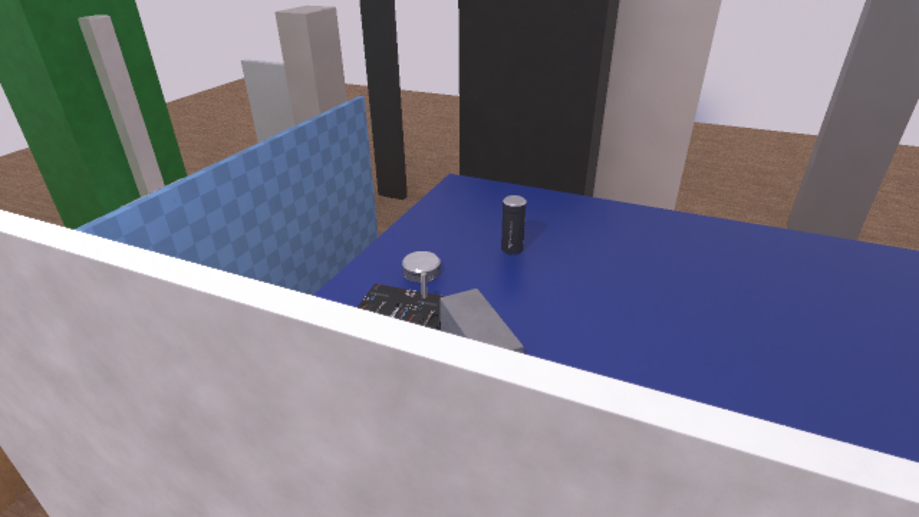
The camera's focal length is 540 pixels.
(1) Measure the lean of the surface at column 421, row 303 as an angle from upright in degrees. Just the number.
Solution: 89
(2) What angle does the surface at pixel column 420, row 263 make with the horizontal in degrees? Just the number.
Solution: 2
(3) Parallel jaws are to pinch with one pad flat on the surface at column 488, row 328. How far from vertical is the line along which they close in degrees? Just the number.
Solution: 0
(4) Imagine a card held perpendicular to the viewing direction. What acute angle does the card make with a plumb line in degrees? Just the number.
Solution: 32
